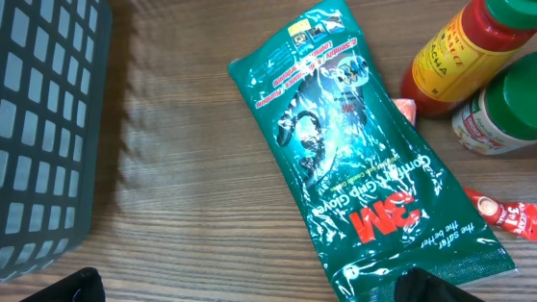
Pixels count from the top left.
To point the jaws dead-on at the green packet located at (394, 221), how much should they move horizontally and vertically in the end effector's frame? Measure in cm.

12.2 right, then 8.4 down

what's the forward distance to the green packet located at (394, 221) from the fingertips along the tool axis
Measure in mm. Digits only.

155

